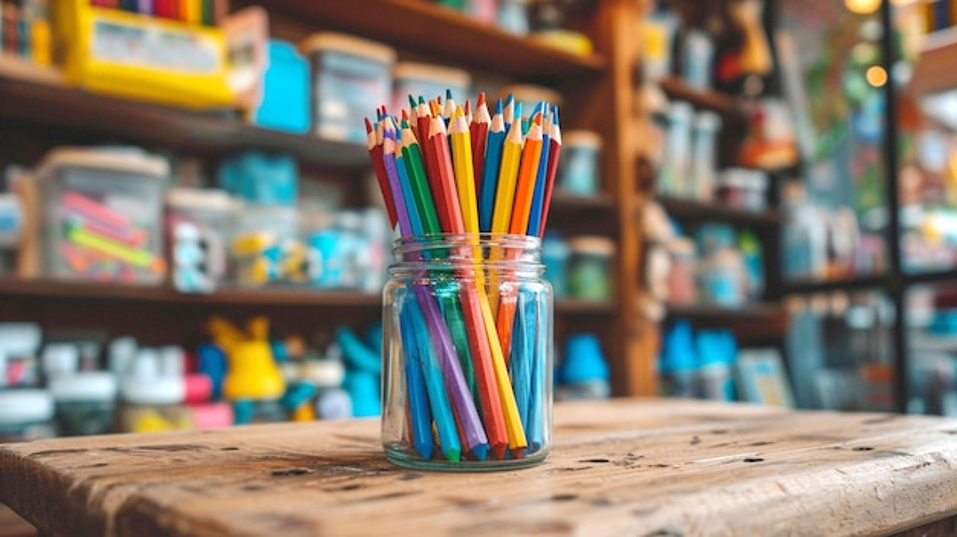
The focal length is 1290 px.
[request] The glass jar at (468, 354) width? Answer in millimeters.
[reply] I'd say 85 mm.
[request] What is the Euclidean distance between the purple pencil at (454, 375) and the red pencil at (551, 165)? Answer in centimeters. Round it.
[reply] About 13 cm, straight-line.
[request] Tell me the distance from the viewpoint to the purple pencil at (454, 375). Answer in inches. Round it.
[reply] Estimated at 25 in.
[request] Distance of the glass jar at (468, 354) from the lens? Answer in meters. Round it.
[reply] Its depth is about 0.64 m.
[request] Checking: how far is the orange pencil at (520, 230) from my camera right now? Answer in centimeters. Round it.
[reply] That's 67 cm.
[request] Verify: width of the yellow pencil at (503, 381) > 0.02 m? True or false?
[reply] False
